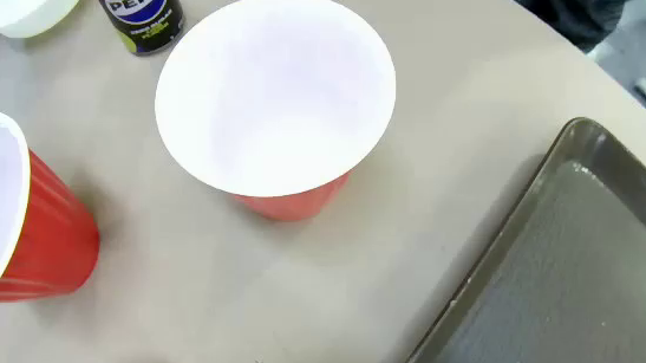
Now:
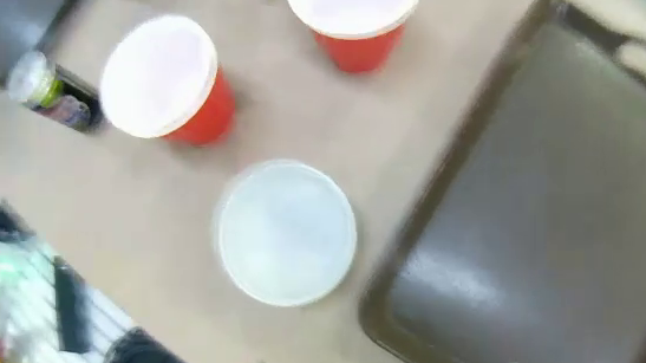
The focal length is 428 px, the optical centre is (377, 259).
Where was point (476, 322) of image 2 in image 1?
out of view
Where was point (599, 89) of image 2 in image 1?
[624, 265]
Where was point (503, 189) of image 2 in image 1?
out of view
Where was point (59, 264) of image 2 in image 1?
out of view
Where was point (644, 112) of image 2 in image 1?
out of view
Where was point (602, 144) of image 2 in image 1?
[618, 348]
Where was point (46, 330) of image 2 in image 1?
out of view
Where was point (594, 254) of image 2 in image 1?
out of view
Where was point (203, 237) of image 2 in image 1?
out of view
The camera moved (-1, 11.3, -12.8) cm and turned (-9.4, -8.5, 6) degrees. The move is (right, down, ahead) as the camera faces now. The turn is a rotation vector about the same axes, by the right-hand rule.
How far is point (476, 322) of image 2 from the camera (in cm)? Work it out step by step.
Same point in image 1: out of view, so can't triangulate
Depth by eye ~ 37.1 cm
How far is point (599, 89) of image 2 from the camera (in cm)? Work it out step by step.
Same point in image 1: (624, 265)
Lens distortion: too large to triangulate
Depth by eye ~ 36.8 cm
